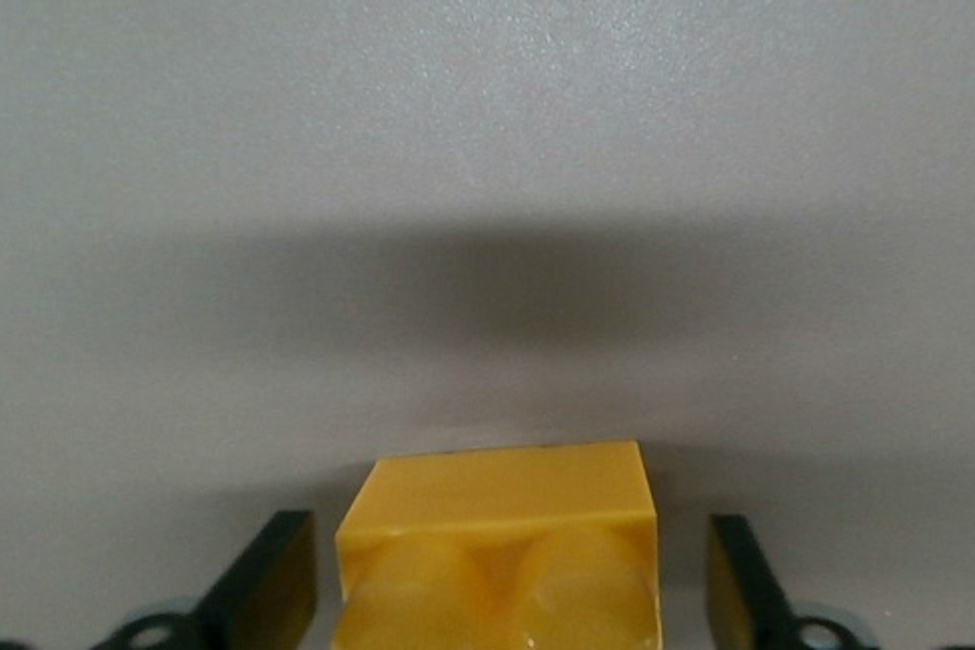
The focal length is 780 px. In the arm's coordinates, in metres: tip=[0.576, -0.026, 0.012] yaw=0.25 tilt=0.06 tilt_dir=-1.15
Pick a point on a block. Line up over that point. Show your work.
Block: pixel (510, 579)
Going straight down, the gripper lands at: (513, 539)
Error right in the picture ≈ 0.000 m
Error up in the picture ≈ 0.000 m
Picture right, in the arm's axes = (cos(yaw), sin(yaw)) = (cos(0.25), sin(0.25)) = (0.969, 0.247)
Picture up, in the arm's axes = (-sin(yaw), cos(yaw)) = (-0.247, 0.969)
Move = error right × picture right + error up × picture up = 0.000 × (0.969, 0.247) + 0.000 × (-0.247, 0.969) = (0.000, 0.000) m
New position = tip + move = (0.576, -0.026) + (0.000, 0.000) = (0.576, -0.026) m
Length of the move = √(0.000² + 0.000²) = 0.000 m
Lined up to begin with (within 0.02 m)? 0.000 < 0.02, so yes
